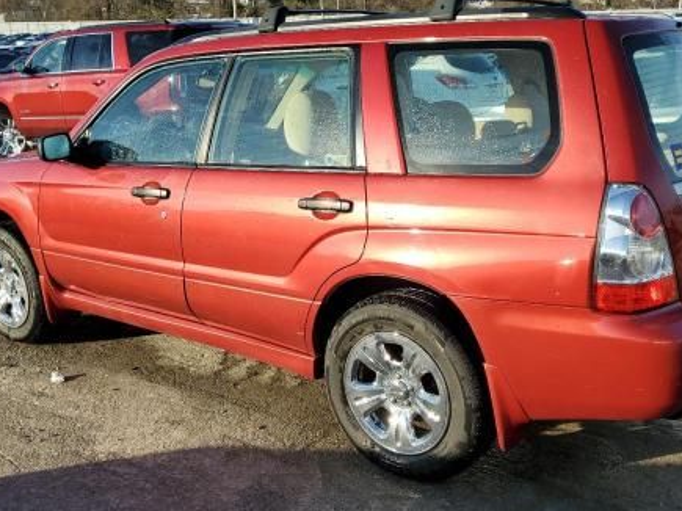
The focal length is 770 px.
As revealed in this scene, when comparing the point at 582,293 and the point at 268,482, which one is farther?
the point at 268,482

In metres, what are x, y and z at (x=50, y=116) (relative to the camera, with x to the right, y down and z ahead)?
(-4.40, -2.11, 11.81)

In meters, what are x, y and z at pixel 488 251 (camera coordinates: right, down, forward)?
(0.53, -0.01, 2.77)

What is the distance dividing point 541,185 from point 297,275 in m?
1.15

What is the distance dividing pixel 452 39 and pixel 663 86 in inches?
32.4

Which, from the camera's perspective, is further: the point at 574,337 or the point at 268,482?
the point at 268,482

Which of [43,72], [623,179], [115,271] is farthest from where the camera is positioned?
[43,72]

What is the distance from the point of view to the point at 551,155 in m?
2.69

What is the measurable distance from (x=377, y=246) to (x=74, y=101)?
9565 millimetres

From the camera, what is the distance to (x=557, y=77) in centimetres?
272

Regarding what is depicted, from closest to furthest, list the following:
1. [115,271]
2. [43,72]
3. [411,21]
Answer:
[411,21] < [115,271] < [43,72]

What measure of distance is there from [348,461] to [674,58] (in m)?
2.17

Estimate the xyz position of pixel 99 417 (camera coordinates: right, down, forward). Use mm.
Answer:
(-1206, 810, 3901)

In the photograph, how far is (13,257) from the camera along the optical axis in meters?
4.72

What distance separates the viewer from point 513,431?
2922mm

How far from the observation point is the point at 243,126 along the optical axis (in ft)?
11.9

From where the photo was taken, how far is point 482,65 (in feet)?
9.60

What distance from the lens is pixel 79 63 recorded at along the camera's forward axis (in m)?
11.4

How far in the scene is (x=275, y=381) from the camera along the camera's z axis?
4239 millimetres

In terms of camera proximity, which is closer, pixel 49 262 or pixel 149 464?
pixel 149 464

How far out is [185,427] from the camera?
3.77m

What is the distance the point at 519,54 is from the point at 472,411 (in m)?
1.35

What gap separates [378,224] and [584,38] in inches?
39.9
